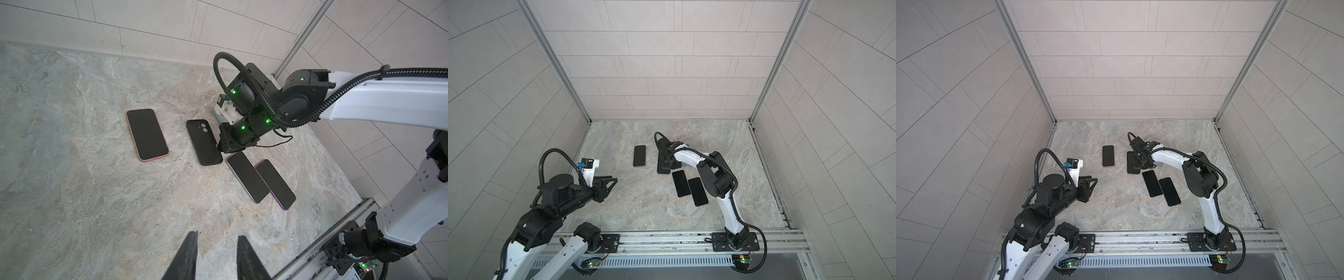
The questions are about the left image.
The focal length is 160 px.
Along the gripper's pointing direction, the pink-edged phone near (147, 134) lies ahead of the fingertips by 32.1 centimetres.
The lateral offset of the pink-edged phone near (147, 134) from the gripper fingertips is 17.5 centimetres to the left.
